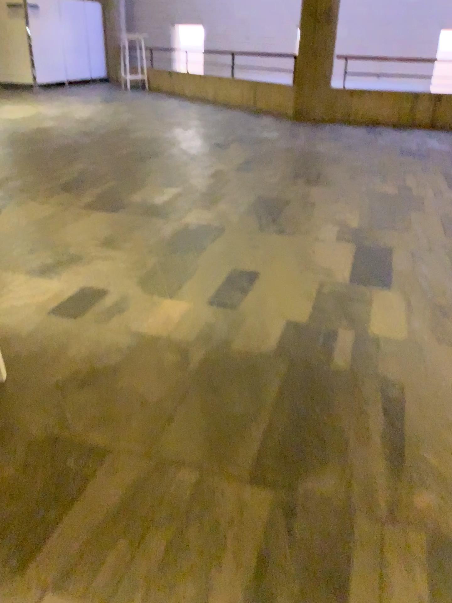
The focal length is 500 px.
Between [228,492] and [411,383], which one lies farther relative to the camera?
[411,383]

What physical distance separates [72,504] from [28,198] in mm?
2863

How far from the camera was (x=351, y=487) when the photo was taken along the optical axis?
51.8 inches

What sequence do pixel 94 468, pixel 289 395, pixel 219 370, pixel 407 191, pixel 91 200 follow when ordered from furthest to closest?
pixel 407 191, pixel 91 200, pixel 219 370, pixel 289 395, pixel 94 468

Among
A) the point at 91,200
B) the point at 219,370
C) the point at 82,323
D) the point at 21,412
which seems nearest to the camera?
the point at 21,412

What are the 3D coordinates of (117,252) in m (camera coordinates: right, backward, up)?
(-0.59, -2.72, 0.23)

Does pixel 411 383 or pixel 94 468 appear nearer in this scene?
pixel 94 468

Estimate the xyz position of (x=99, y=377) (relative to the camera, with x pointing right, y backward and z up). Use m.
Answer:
(-0.43, -1.70, -0.28)

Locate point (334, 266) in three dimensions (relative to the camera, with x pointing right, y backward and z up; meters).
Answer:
(0.58, -2.64, 0.15)

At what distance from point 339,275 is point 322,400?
1038mm

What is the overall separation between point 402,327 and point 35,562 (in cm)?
160

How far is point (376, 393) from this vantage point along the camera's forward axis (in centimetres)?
168

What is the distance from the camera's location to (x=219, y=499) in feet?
4.17

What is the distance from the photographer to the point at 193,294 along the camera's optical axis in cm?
228

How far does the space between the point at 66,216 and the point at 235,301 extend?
1588 mm

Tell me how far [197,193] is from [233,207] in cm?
43

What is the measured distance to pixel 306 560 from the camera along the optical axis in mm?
1125

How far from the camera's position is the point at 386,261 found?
2.74 meters

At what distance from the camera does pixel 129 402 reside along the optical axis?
1.58m

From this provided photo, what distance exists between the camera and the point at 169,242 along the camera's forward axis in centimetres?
285

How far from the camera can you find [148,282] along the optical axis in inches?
93.8

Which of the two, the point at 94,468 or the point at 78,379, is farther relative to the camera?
the point at 78,379

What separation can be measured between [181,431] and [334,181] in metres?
3.21
